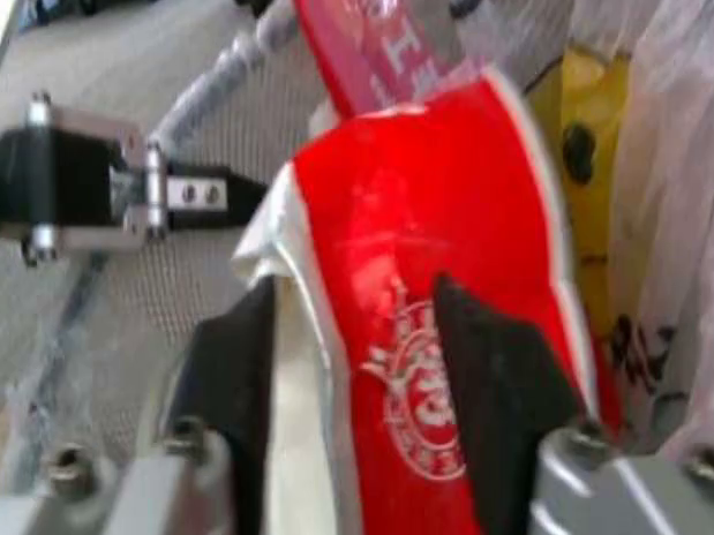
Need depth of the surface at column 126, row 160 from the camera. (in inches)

8.1 in

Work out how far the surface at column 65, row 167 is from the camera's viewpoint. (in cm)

19.0 cm

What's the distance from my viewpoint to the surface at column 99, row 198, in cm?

20.2 cm

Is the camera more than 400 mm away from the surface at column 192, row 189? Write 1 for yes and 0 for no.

0

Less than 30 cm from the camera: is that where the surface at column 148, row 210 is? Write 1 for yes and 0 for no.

1

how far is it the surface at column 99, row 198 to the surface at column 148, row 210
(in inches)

0.7 in

